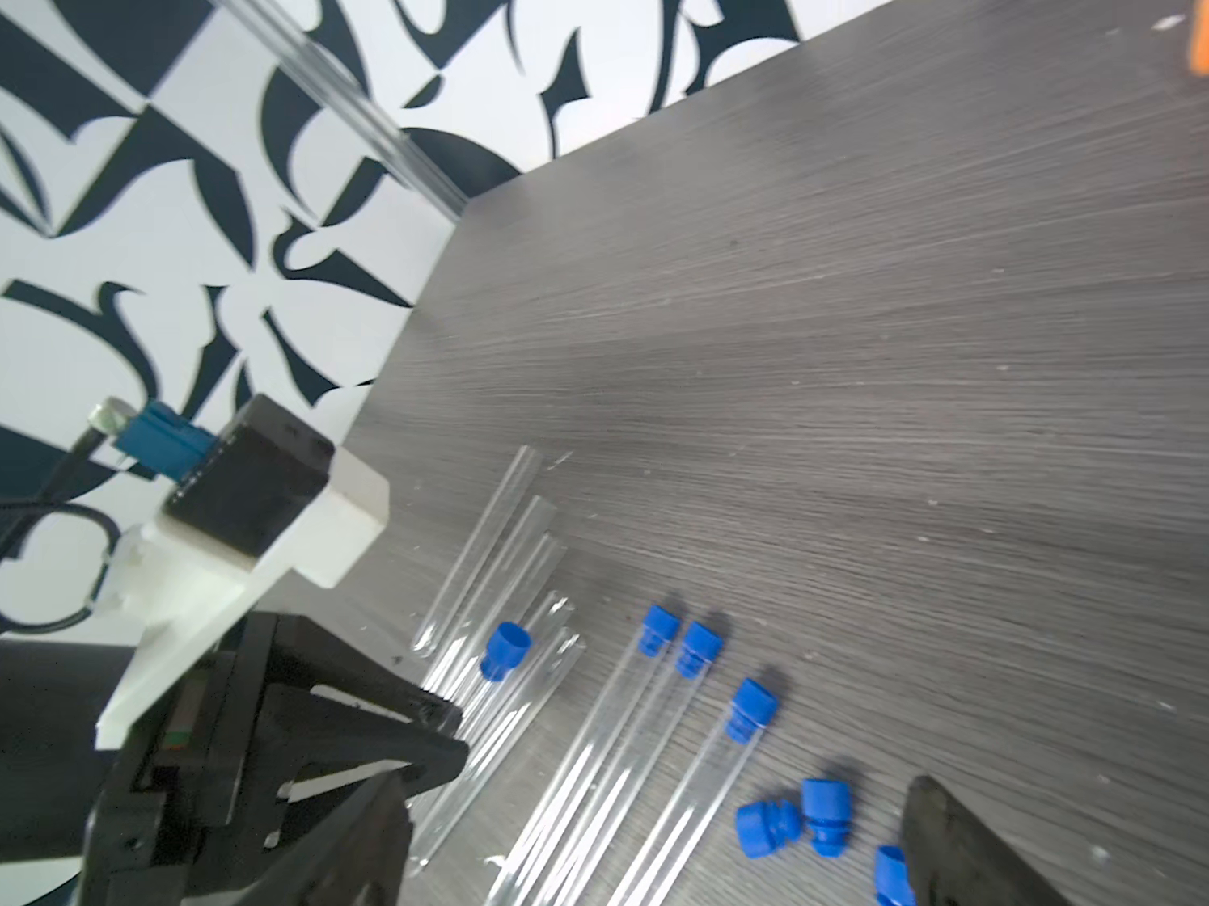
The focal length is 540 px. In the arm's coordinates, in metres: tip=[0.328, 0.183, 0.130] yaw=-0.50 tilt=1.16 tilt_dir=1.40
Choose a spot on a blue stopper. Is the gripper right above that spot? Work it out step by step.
Blue stopper: pixel (824, 796)
Spot straight below the gripper: (894, 838)
Error right in the picture ≈ -0.016 m
Error up in the picture ≈ 0.011 m
Picture right, in the arm's axes = (cos(yaw), sin(yaw)) = (cos(-0.50), sin(-0.50)) = (0.878, -0.479)
Picture up, in the arm's axes = (-sin(yaw), cos(yaw)) = (0.479, 0.878)
Move = error right · picture right + error up · picture up = -0.016 · (0.878, -0.479) + 0.011 · (0.479, 0.878) = (-0.009, 0.017) m
Goal = tip + move = (0.328, 0.183) + (-0.009, 0.017) = (0.319, 0.200) m
Distance to move = √((-0.009)² + 0.017²) = 0.019 m
Lined up (within 0.02 m)? 0.019 < 0.02, so yes
